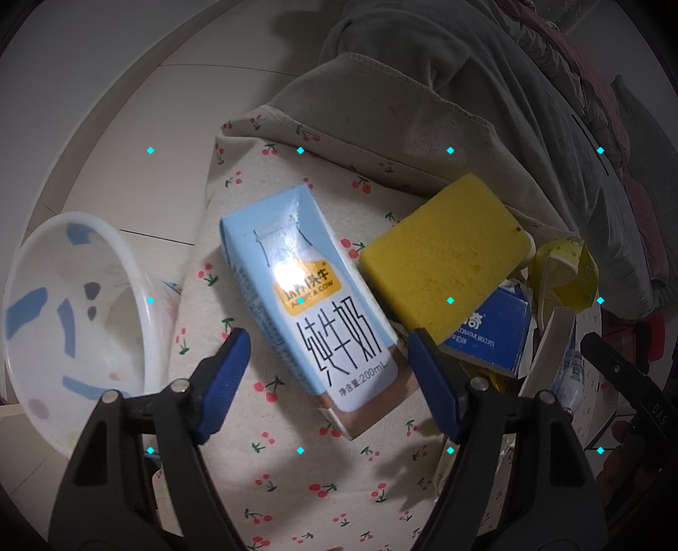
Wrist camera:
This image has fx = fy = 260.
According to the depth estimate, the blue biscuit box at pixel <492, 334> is 12.9 cm from the camera.
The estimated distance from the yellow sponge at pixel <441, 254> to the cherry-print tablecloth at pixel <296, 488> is 15.4 cm.
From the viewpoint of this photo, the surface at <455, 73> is 10.4 cm away.
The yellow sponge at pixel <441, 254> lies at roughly 11.4 cm from the camera.
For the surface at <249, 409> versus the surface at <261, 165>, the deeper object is the surface at <261, 165>.
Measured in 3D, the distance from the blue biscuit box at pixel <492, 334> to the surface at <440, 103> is 13.7 cm.
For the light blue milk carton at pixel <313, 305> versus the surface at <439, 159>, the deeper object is the surface at <439, 159>.
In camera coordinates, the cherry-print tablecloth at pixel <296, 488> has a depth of 11.2 cm.
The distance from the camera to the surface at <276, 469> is 11.4 cm.
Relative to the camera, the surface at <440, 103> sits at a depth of 11.5 cm.
